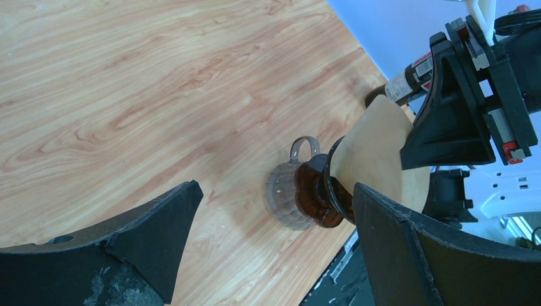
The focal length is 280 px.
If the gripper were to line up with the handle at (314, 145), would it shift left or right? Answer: right
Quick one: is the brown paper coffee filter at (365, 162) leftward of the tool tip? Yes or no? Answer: no
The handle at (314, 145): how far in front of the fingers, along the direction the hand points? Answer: Roughly 18.2 cm.
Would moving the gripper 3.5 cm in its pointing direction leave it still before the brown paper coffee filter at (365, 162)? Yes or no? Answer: yes
